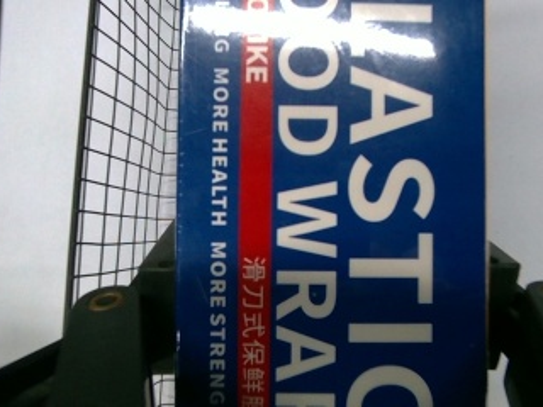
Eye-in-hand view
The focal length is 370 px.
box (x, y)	<330, 170>
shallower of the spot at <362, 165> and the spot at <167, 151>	the spot at <362, 165>
